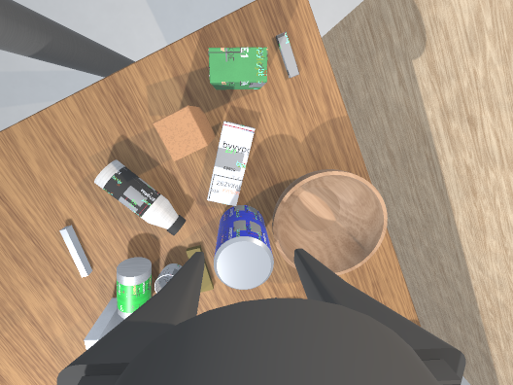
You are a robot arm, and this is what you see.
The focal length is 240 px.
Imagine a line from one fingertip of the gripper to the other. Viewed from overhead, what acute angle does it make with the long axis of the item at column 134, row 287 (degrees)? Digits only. 83
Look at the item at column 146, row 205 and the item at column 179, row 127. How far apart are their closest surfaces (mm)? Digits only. 80
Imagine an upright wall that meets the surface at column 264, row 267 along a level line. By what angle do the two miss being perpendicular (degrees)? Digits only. 1
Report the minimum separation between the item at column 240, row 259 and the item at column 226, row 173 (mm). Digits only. 5
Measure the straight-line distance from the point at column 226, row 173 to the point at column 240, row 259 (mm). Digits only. 123
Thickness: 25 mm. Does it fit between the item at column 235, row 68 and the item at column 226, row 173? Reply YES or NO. YES
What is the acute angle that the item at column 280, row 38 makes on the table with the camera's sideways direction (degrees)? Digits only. 70
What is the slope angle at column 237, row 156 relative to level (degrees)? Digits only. 0
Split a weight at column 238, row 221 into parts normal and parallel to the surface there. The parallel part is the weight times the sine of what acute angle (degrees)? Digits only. 90
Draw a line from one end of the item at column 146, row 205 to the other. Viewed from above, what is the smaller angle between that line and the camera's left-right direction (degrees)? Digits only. 43
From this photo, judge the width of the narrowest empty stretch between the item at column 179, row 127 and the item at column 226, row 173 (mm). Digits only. 8
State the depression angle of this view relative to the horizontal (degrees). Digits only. 71
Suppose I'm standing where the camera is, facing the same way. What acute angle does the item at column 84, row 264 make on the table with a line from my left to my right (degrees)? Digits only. 77
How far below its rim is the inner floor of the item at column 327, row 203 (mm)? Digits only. 60
